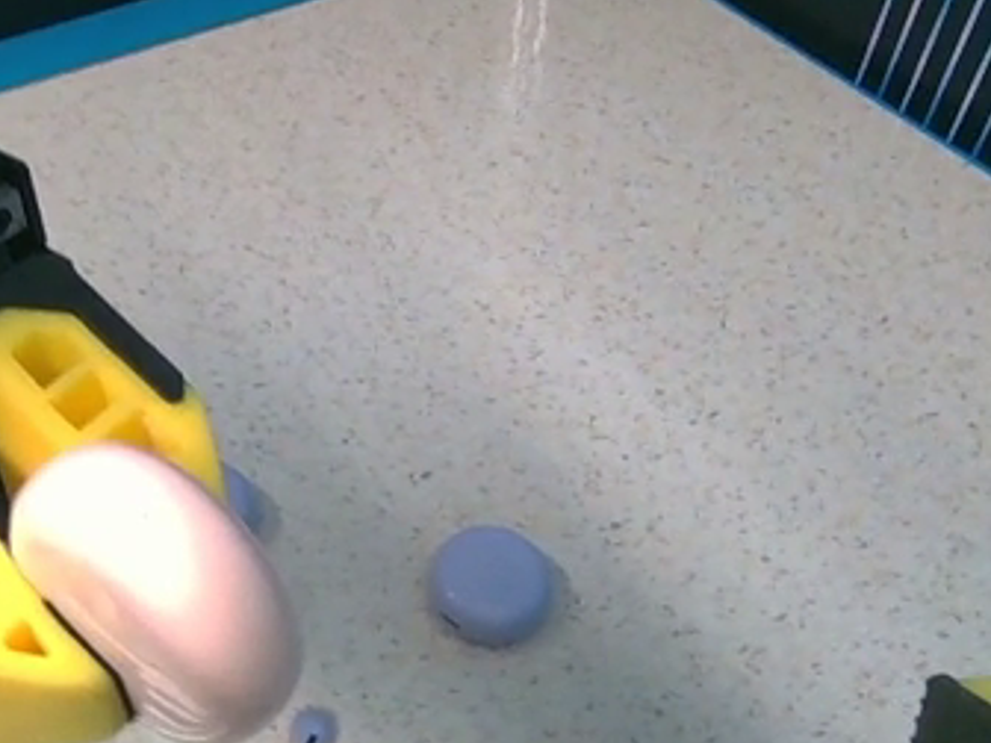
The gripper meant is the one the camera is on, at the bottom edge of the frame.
Estimate the left/right move needed to align the gripper with the small round lavender case at pixel <494, 585>. I need it in cm.
Answer:
right 6
Is the target, the pink case at pixel <154, 594>, left or right of where the fingers are?
Answer:
left
